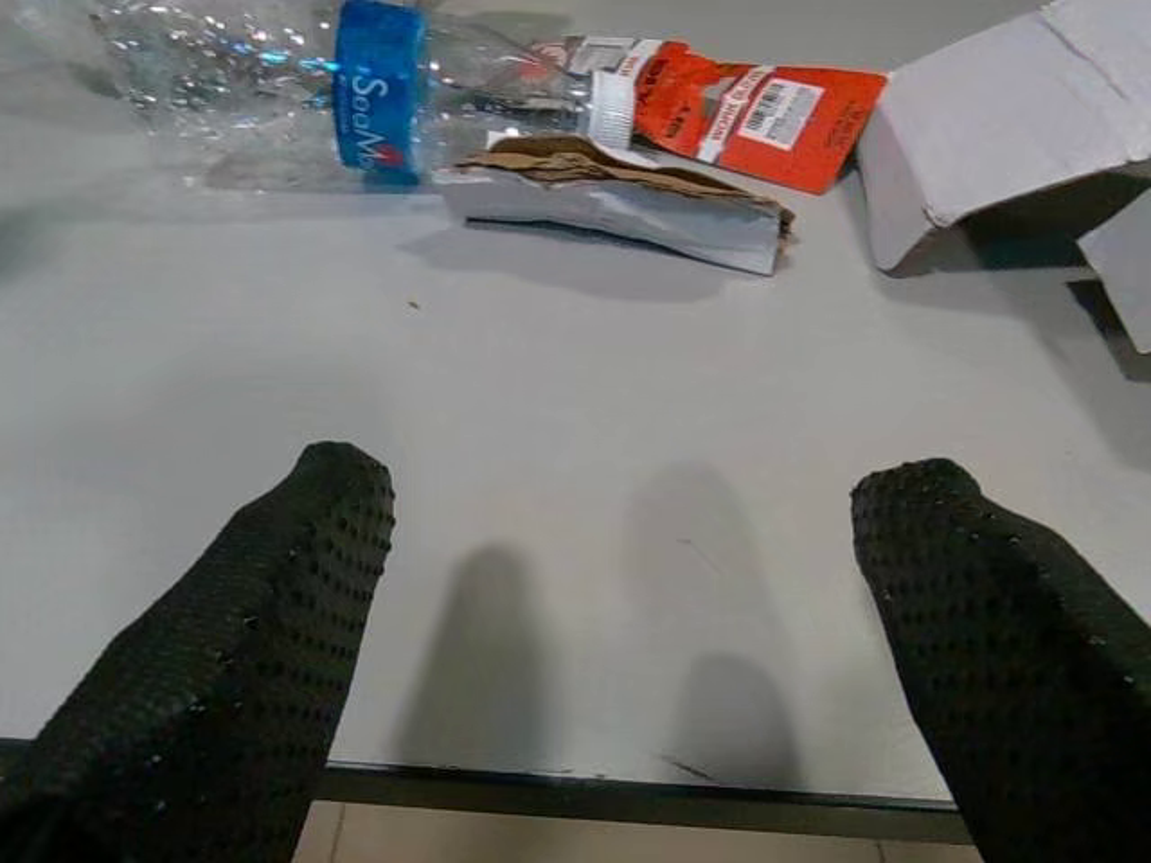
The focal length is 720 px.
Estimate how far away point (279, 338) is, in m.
0.18
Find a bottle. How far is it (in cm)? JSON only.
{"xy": [392, 90], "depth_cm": 20.6}
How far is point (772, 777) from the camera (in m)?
0.10
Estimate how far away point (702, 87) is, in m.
0.25
